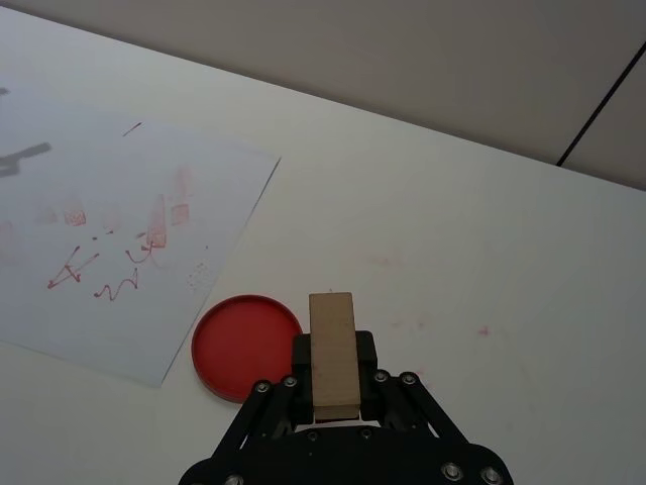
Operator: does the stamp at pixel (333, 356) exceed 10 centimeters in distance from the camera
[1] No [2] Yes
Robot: 2
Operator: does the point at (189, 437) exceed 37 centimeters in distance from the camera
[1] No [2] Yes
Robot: 1
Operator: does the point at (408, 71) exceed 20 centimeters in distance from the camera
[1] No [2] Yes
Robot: 2
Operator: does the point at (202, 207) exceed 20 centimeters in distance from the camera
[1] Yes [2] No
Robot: 1
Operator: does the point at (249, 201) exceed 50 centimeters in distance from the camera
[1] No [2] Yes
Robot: 1
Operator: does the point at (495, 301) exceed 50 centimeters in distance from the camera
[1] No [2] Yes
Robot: 1
